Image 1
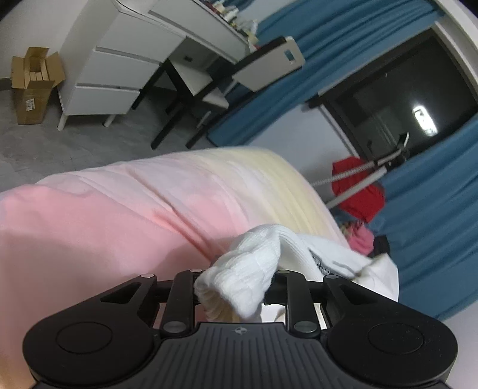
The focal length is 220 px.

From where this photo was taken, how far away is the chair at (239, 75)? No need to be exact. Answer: 108cm
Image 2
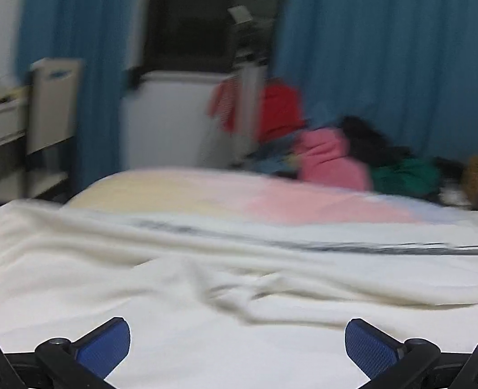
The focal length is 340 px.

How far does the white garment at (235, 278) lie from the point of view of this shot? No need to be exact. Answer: 39cm
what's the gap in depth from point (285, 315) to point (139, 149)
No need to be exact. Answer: 178cm
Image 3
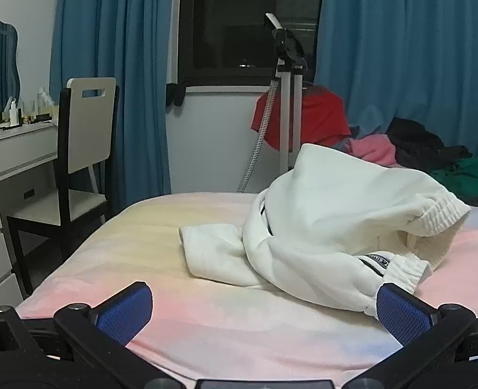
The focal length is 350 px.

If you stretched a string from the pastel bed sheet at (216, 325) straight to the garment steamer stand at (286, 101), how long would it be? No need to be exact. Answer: 117cm
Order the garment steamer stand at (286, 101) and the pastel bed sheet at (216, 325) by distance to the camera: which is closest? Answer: the pastel bed sheet
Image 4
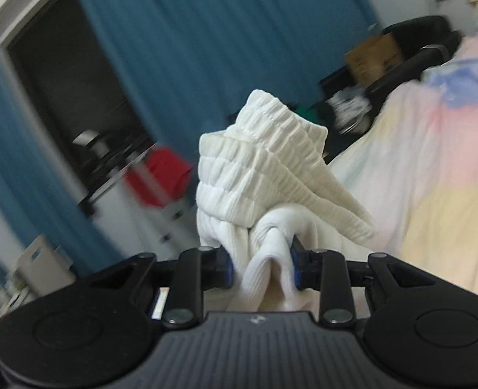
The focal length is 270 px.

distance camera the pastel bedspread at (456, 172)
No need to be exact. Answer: 35cm
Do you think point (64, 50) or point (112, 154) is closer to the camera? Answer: point (112, 154)
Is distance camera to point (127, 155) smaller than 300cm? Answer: yes
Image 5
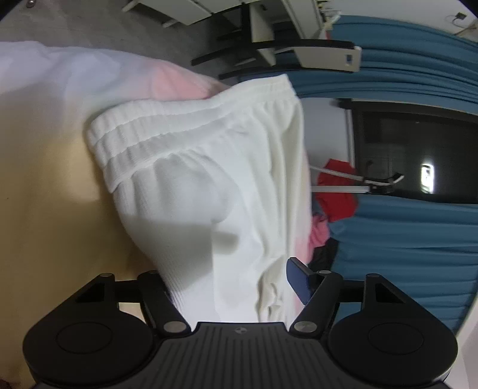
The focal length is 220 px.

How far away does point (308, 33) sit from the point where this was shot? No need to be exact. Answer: 110cm
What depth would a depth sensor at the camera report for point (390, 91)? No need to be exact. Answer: 146cm
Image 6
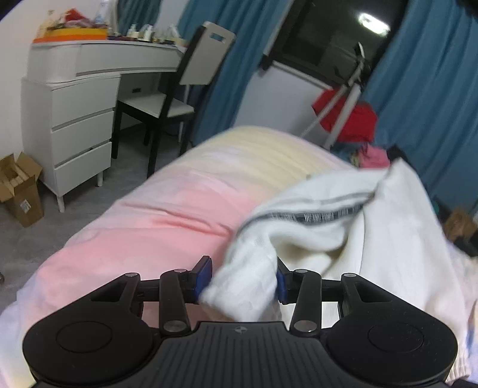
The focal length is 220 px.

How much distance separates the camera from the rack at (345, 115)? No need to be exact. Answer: 111cm
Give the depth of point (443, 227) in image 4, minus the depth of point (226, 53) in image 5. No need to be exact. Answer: -82cm
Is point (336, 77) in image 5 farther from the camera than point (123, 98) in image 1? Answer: yes
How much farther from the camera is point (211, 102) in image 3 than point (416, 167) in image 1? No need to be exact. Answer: 76cm
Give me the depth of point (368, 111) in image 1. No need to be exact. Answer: 161cm
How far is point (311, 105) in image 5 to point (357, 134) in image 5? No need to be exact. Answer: 52cm
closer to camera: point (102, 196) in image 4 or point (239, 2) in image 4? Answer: point (239, 2) in image 4
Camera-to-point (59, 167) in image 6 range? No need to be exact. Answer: 78cm
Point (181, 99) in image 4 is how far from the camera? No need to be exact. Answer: 156cm
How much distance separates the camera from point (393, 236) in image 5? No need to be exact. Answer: 169cm
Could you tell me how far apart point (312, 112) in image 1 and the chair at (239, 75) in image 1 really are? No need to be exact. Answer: 94cm
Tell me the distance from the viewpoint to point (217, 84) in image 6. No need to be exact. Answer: 175cm
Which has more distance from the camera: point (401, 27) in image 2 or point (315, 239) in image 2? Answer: point (401, 27) in image 2
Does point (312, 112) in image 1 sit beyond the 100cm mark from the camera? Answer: yes
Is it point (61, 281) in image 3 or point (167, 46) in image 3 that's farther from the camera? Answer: point (167, 46) in image 3
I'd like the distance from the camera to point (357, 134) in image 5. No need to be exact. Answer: 180cm
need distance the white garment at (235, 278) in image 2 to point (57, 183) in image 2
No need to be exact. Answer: 145cm
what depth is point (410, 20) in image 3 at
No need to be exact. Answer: 157cm
